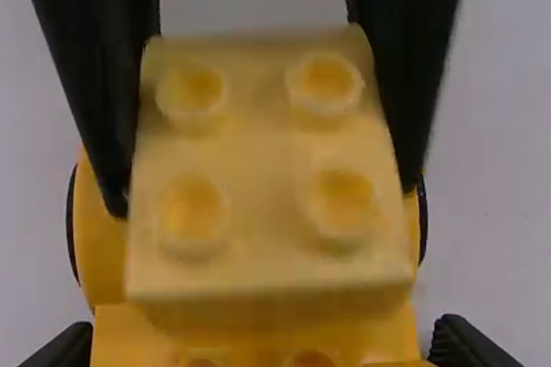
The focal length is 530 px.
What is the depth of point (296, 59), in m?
0.077
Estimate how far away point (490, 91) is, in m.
0.134
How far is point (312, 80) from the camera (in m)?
0.075
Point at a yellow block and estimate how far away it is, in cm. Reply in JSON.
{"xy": [269, 219], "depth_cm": 6.8}
